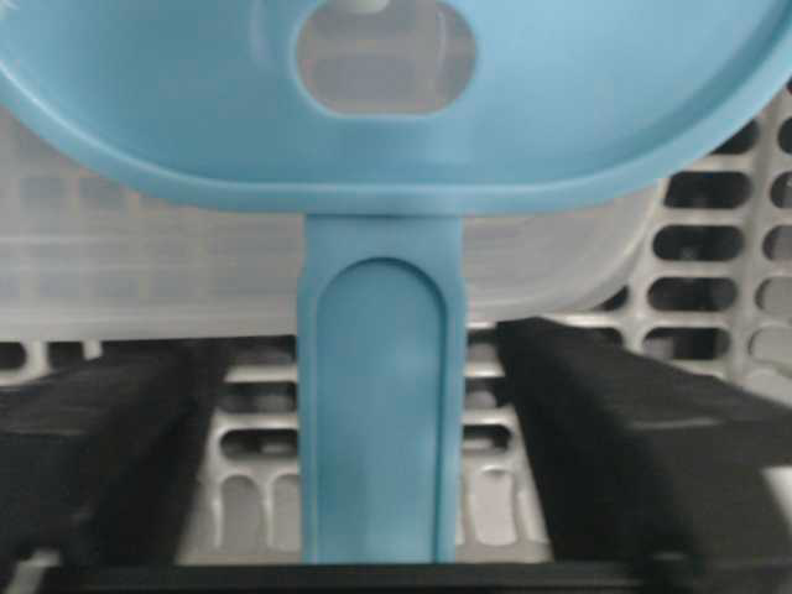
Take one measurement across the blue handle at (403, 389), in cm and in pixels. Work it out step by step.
Actual size ≈ 2.4 cm
Edges: (298, 389), (462, 389)
Size in the image = 462 − 298 = 164 px
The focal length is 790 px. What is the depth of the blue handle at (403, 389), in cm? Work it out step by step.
Depth = focal length × actual size ÷ size in the image = 790 × 2.4 ÷ 164 = 11.6 cm
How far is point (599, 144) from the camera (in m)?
0.107
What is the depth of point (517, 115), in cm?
10.7
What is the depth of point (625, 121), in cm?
10.7
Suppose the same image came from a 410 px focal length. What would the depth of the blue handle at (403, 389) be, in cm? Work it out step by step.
Depth = focal length × actual size ÷ size in the image = 410 × 2.4 ÷ 164 = 6.0 cm
